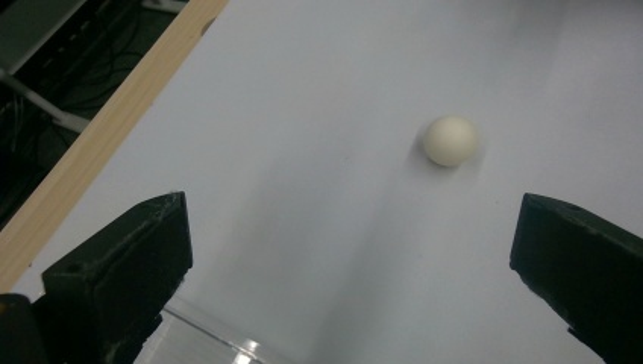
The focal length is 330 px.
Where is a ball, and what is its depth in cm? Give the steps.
Pixel: (451, 140)
Opposite edges: (423, 141), (476, 141)
Size in the image = 476 - 423 = 53 px
Actual size ≈ 3.9 cm
Distance from the camera = focal length · actual size / size in the image = 330 · 3.9 / 53 = 24.3 cm
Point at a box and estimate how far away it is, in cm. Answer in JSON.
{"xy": [205, 342], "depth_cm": 25.3}
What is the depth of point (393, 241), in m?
0.26
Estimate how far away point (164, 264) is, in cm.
7.5
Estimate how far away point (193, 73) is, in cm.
39.6
